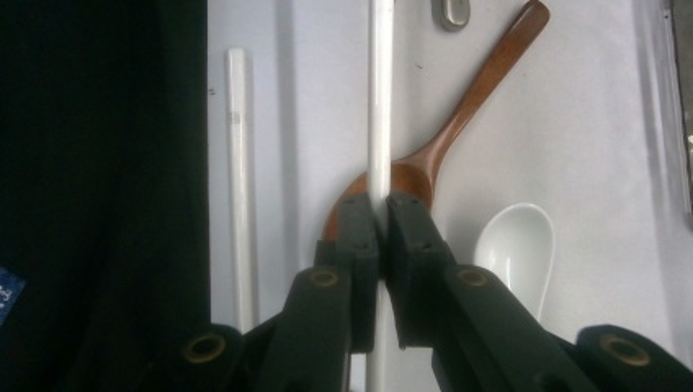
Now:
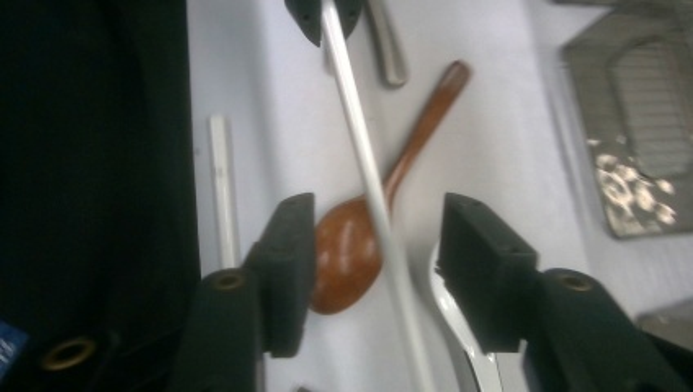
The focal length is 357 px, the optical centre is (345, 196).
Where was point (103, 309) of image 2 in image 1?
[107, 261]
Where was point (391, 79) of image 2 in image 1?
[450, 18]
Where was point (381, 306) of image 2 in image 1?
hidden
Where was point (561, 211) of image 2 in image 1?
[636, 196]
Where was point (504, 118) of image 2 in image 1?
[582, 77]
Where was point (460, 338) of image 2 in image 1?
hidden
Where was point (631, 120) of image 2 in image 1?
out of view
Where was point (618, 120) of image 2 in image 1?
out of view
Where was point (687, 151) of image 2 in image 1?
out of view
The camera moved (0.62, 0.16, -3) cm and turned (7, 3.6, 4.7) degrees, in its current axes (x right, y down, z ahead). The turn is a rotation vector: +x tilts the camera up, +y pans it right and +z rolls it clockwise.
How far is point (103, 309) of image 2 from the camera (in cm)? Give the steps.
In image 1: (107, 261)
Lens distortion: small
Corrected for the turn = (107, 261) rotated by (-7, -3.6, -4.7) degrees = (73, 334)
Parallax in x = 73 - 103 = -30 px
Pixels from centre = 73 - 345 = -272 px
Depth = (focal length * move right - pixels from centre * move ahead) / parallax = (357 * 0.62 - (-272) * (-3)) / (-30) = (221.34 - 816) / (-30) = -594.66 / (-30) = 19.8 cm
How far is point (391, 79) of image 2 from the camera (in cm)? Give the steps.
In image 1: (450, 18)
Lens distortion: small
Corrected for the turn = (450, 18) rotated by (-7, -3.6, -4.7) degrees = (409, 65)
Parallax in x = 409 - 391 = 18 px
Pixels from centre = 409 - 345 = 64 px
Depth = (focal length * move right - pixels from centre * move ahead) / parallax = (357 * 0.62 - 64 * (-3)) / 18 = (221.34 - (-192)) / 18 = 413.34 / 18 = 23.0 cm
